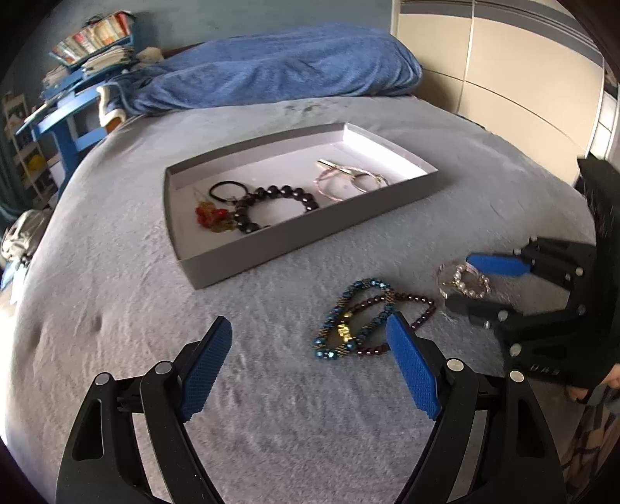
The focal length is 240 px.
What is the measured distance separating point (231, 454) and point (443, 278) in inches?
8.06

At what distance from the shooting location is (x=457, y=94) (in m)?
1.064

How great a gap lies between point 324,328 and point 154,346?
126 mm

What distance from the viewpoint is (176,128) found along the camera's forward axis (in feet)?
1.672

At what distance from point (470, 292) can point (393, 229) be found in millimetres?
96

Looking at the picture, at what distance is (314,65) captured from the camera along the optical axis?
75.4 cm

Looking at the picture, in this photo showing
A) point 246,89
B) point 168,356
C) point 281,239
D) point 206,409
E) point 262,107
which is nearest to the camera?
point 206,409

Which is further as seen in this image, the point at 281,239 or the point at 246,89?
the point at 246,89

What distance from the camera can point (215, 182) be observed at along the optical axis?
284 mm

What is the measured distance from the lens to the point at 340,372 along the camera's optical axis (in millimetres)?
135

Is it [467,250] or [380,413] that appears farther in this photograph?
[467,250]

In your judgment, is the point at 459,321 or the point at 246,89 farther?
the point at 246,89

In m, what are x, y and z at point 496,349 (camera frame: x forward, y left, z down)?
(0.133, -0.145, 0.072)

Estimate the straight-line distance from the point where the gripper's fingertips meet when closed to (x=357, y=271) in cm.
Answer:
7.4

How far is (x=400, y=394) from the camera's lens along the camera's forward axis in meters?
0.122

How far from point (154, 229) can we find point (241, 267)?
0.435 ft

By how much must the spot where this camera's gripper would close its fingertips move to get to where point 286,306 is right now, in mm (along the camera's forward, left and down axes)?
(38, 17, 1)

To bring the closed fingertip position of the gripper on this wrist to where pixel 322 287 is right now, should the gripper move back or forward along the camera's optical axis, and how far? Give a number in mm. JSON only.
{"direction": "forward", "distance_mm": 49}

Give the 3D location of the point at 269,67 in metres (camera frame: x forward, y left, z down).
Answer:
(0.692, 0.156, -0.723)

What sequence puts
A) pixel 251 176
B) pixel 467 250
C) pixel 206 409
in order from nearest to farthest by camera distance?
pixel 206 409 < pixel 467 250 < pixel 251 176

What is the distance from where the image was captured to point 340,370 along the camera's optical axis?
5.35 inches

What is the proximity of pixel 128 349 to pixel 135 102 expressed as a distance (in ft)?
3.068

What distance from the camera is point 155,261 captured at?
19.3 cm

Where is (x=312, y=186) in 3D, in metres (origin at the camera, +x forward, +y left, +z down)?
(0.275, -0.002, -0.083)

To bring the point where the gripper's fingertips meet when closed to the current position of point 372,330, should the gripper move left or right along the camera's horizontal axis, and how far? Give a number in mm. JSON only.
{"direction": "right", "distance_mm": 42}

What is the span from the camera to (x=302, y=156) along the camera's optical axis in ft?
1.088

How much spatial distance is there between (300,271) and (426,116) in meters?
0.748
